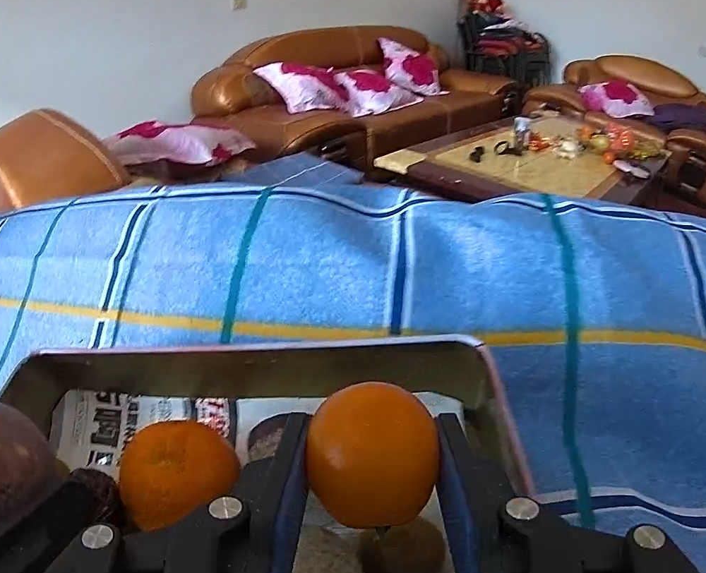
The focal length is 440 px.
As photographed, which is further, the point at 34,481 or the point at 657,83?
the point at 657,83

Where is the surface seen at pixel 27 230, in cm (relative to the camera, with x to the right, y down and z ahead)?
(-23.6, -4.5, 24.8)

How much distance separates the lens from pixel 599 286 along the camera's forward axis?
17.0 centimetres

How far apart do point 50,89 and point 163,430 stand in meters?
2.26

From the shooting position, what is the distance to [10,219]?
262 millimetres

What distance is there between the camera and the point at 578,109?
8.250ft

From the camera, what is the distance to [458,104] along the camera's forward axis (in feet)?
7.97

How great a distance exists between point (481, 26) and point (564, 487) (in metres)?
3.87

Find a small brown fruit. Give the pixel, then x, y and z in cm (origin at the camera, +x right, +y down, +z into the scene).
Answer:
(403, 550), at (1.5, 7.9, 11.3)

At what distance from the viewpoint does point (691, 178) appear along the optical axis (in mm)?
2058

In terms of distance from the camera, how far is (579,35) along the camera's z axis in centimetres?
295.7

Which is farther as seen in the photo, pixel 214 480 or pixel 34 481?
pixel 214 480

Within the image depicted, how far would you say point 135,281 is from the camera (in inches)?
8.41

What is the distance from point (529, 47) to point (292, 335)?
3.73m

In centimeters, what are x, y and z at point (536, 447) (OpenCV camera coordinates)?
(7.2, 6.2, 15.1)

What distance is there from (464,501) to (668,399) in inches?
4.86

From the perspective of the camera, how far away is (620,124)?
224.2 centimetres

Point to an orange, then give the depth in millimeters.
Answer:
(373, 454), 95 millimeters

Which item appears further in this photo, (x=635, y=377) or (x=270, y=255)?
(x=270, y=255)
